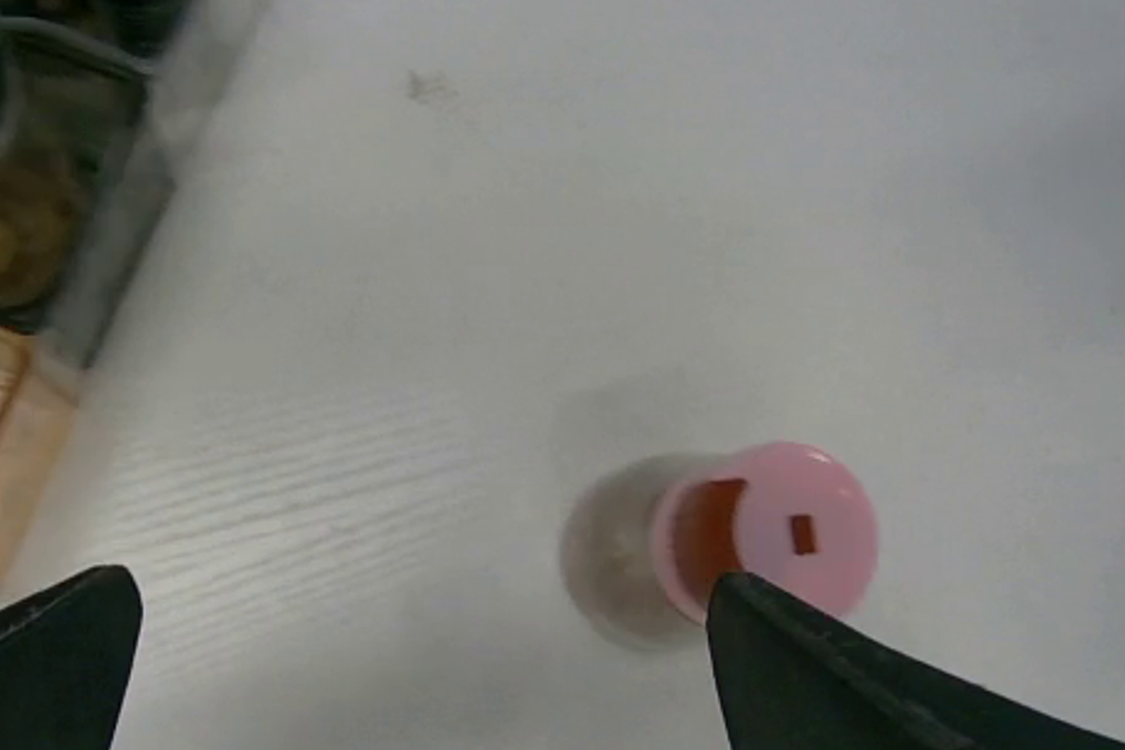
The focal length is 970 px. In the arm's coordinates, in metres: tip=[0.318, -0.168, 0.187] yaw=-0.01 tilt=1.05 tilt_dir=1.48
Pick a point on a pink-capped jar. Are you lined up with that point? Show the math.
Pink-capped jar: pixel (778, 511)
Spot straight below the gripper: (367, 615)
Gap right in the image ~ 0.091 m
Gap up in the image ~ 0.023 m
Image right, in the arm's axes = (cos(yaw), sin(yaw)) = (cos(-0.01), sin(-0.01)) = (1.000, -0.010)
Image up, in the arm's axes = (-sin(yaw), cos(yaw)) = (0.010, 1.000)
Move = gap right * image right + gap up * image up = 0.091 * (1.000, -0.010) + 0.023 * (0.010, 1.000) = (0.091, 0.022) m
Target = tip + move = (0.318, -0.168) + (0.091, 0.022) = (0.409, -0.146) m
Length of the move = sqrt(0.091**2 + 0.022**2) = 0.094 m
Lined up (within 0.02 m)? 0.094 >= 0.02, so no
